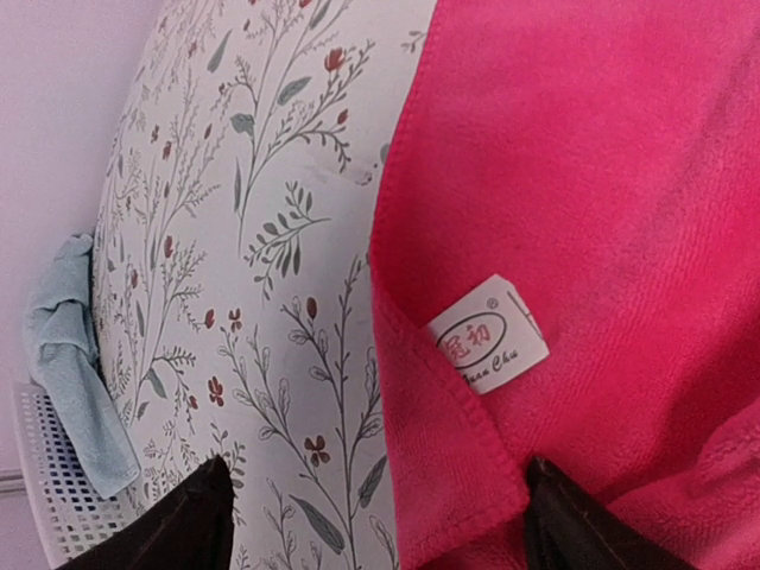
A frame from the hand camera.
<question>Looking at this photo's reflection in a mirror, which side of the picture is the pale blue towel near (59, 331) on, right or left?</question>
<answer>right</answer>
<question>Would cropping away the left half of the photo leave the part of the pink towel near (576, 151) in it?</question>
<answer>yes</answer>
